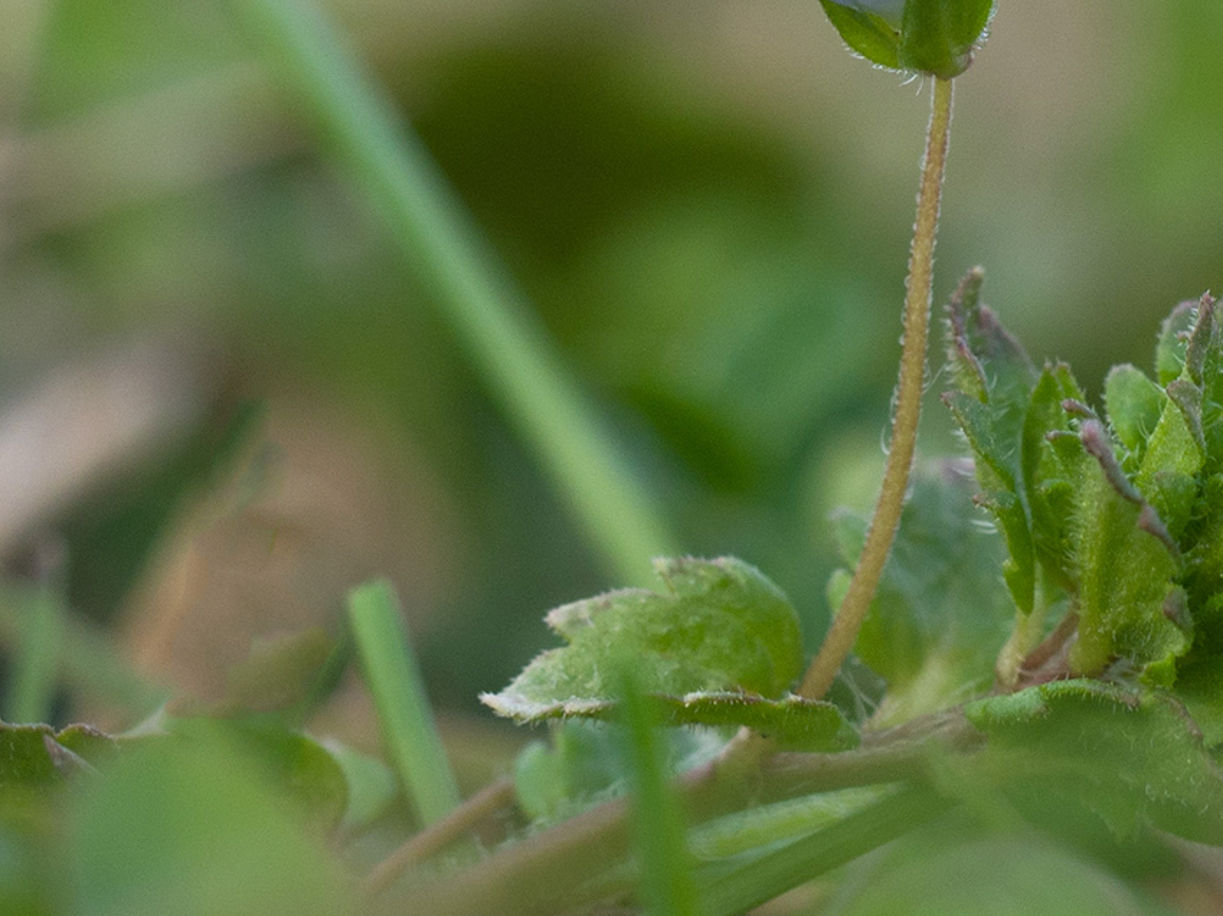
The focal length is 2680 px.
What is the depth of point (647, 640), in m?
0.096
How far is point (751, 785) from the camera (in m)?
0.095
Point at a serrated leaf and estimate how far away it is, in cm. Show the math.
Location: (680, 657)
Opposite edges: (489, 696), (803, 661)
Span in pixels = sqrt((803 - 489)^2 + (696 - 661)^2) = 316 px
Physical span: about 1.1 cm
Distance from the camera = focal length * physical span / span in pixels = 2680 * 1.1 / 316 = 9.3 cm
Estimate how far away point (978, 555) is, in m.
0.106
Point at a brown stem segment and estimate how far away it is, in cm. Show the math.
Location: (903, 405)
Opposite edges: (823, 693), (950, 77)
Span in pixels = sqrt((950 - 823)^2 + (693 - 77)^2) = 629 px
Physical span: about 2.3 cm
Distance from the camera = focal length * physical span / span in pixels = 2680 * 2.3 / 629 = 9.8 cm
